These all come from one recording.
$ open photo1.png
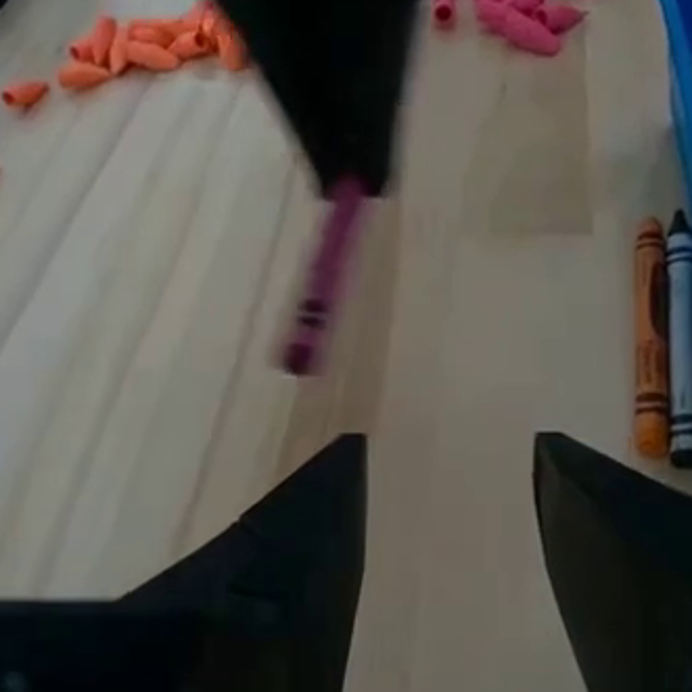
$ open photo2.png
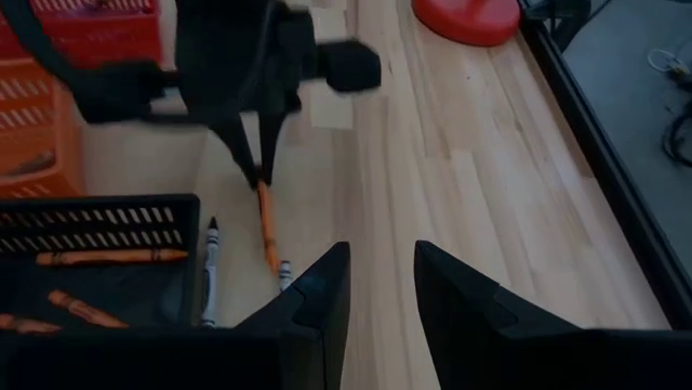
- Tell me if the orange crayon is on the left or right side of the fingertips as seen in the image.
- Left.
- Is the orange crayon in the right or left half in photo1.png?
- Right.
